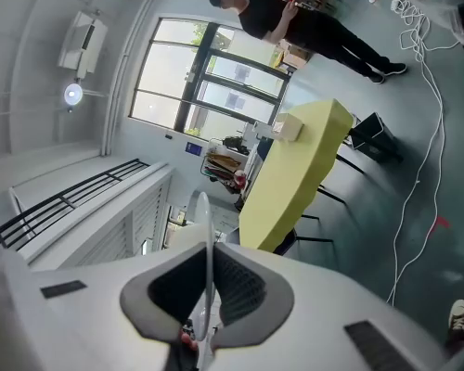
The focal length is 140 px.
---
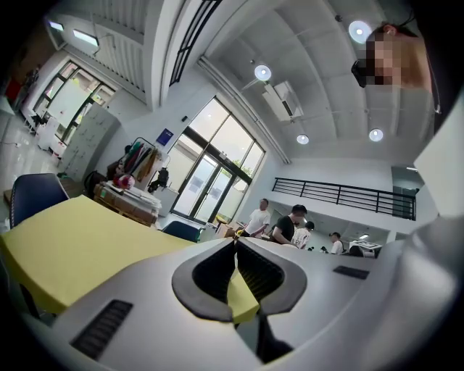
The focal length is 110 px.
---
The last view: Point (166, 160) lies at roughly 2.64 m from the camera.
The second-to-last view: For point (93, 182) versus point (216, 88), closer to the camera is point (93, 182).
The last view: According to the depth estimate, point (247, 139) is 4.76 m from the camera.
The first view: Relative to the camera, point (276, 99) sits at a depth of 3.48 m.
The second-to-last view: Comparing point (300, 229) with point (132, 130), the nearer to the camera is point (300, 229).
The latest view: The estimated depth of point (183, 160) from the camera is 3.32 m.
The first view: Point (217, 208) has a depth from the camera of 3.97 m.
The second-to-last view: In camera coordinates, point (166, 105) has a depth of 3.53 m.
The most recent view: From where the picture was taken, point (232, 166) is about 4.38 m away.
